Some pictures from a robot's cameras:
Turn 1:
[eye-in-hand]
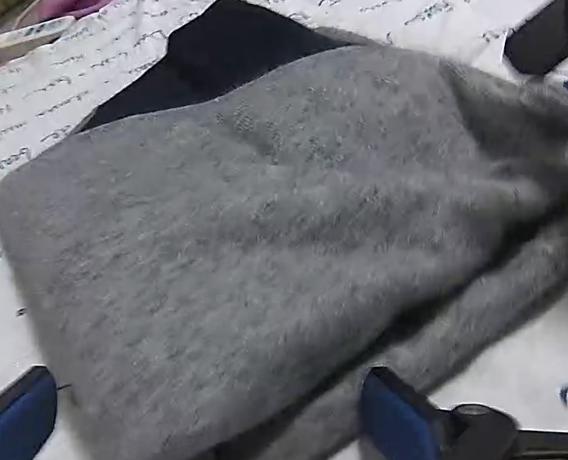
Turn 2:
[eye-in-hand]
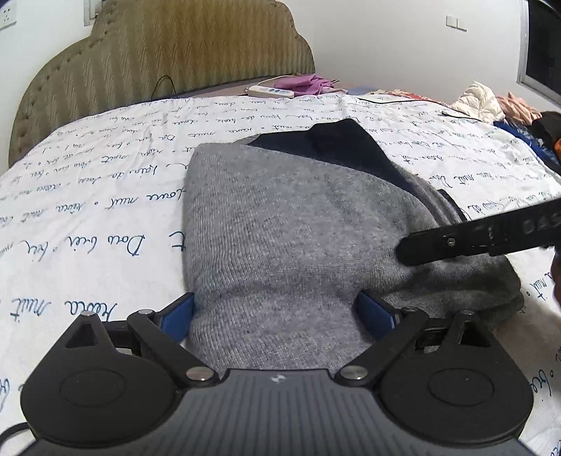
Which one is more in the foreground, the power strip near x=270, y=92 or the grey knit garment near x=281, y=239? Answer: The grey knit garment.
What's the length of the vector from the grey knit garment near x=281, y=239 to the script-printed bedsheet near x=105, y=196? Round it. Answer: 9 inches.
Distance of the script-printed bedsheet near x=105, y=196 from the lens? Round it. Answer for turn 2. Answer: 9 inches.
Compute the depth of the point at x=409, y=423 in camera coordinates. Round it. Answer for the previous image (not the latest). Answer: 4 inches.
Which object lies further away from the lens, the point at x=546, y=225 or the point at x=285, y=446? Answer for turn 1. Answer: The point at x=546, y=225.
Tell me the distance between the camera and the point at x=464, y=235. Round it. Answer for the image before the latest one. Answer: 7 inches.
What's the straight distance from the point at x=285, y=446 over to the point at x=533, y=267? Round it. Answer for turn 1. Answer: 4 inches.
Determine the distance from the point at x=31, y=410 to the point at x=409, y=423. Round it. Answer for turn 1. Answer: 3 inches.
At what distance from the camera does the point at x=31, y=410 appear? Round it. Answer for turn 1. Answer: 5 inches.
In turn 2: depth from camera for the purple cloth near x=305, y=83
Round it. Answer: 36 inches.
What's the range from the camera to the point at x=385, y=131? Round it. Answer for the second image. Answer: 17 inches.
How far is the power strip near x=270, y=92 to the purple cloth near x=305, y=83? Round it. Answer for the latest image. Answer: 7 inches.
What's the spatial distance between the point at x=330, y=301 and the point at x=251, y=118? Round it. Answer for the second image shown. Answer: 17 inches.
